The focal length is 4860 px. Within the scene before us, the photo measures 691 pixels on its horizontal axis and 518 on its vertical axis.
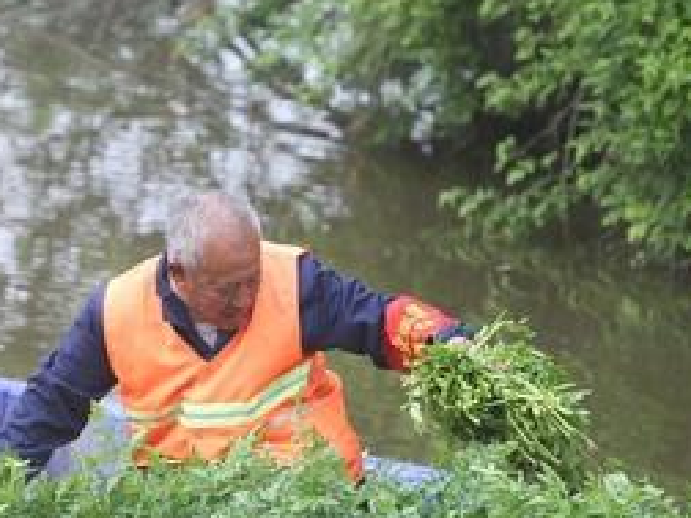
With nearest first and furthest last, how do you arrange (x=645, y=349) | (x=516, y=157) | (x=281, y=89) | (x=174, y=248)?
1. (x=174, y=248)
2. (x=645, y=349)
3. (x=516, y=157)
4. (x=281, y=89)

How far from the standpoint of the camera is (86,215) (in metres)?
27.7

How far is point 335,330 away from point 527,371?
2.08ft

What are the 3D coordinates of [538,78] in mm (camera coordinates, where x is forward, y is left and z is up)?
(27347, -1085, 1016)

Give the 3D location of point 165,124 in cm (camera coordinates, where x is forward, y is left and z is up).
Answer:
(3298, 122, 91)

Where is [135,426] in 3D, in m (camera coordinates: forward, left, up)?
(14.88, 0.64, -0.51)

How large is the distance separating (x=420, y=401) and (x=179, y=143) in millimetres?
17387

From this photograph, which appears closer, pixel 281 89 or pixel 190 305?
pixel 190 305

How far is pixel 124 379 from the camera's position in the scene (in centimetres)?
1483

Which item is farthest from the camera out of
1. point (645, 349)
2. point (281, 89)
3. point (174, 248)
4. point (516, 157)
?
point (281, 89)

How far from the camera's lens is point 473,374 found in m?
14.4

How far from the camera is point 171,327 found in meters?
14.7

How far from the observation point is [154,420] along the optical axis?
14905 millimetres

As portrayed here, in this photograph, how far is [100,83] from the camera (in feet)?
115

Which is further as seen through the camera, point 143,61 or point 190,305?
point 143,61

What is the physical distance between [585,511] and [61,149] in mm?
17919

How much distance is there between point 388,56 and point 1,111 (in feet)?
12.2

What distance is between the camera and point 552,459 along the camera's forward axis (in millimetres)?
14335

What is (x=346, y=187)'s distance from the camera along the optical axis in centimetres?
3027

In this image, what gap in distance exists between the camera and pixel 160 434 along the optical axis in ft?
49.1

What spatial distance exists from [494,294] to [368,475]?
11.6 meters

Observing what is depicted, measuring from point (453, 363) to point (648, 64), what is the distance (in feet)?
37.0
